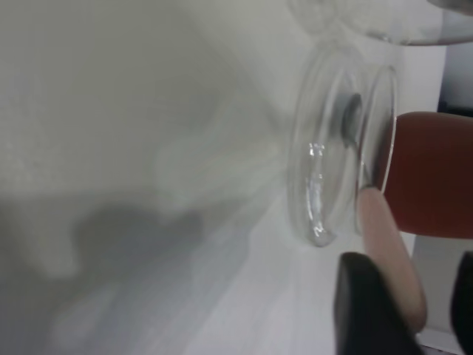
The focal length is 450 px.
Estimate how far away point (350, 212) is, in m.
0.291
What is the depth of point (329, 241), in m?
0.250
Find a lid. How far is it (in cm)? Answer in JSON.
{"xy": [345, 115], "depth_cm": 24.2}
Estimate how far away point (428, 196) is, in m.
0.312
